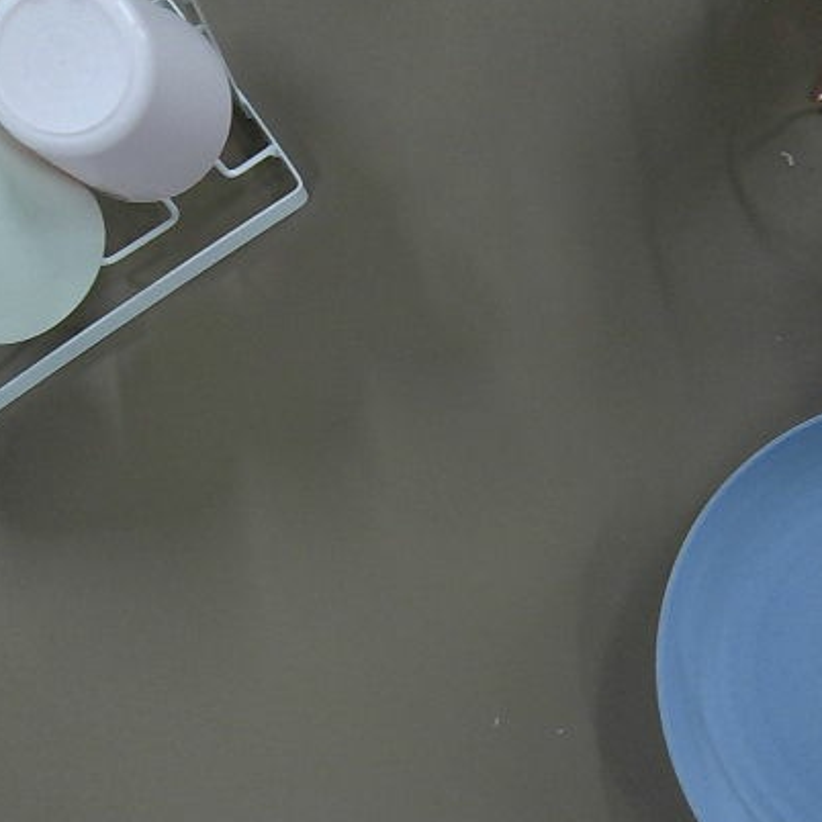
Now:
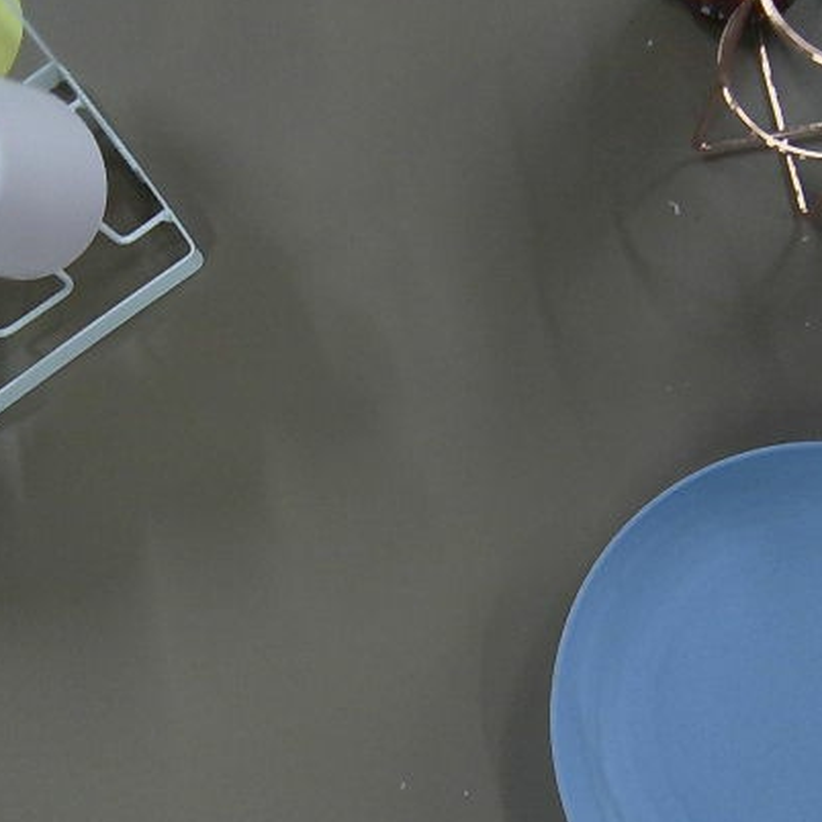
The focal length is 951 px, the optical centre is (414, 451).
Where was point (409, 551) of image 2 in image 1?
[511, 491]
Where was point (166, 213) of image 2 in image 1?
[274, 148]
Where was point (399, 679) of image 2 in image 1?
[498, 619]
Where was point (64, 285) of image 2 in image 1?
[170, 215]
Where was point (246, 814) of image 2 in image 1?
[341, 746]
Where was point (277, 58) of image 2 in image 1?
out of view
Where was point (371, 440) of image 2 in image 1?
[473, 380]
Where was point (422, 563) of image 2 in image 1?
[523, 504]
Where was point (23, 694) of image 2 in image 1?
[120, 619]
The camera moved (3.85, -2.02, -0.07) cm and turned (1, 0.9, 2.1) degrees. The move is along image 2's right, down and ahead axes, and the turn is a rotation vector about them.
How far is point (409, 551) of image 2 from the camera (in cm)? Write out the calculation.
Match in image 1: (511, 491)
Lens distortion: small
Corrected for the turn = (511, 491) rotated by (-1, -0.9, -2.1) degrees = (498, 504)
Parallax in x = 498 - 409 = 89 px
Pixels from centre = 498 - 414 = 84 px
Depth = (focal length · move right - pixels from centre · move ahead) / parallax = (951 · 3.85 - 84 · (-0.07)) / 89 = (3661.35 - (-5.88)) / 89 = 3667.23 / 89 = 41.2 cm
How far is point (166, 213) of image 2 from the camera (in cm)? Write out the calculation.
Match in image 1: (274, 148)
Lens distortion: small
Corrected for the turn = (274, 148) rotated by (-1, -0.9, -2.1) degrees = (249, 171)
Parallax in x = 249 - 166 = 83 px
Pixels from centre = 249 - 414 = -165 px
Depth = (focal length · move right - pixels from centre · move ahead) / parallax = (951 · 3.85 - (-165) · (-0.07)) / 83 = (3661.35 - 11.55) / 83 = 3649.8 / 83 = 44.0 cm
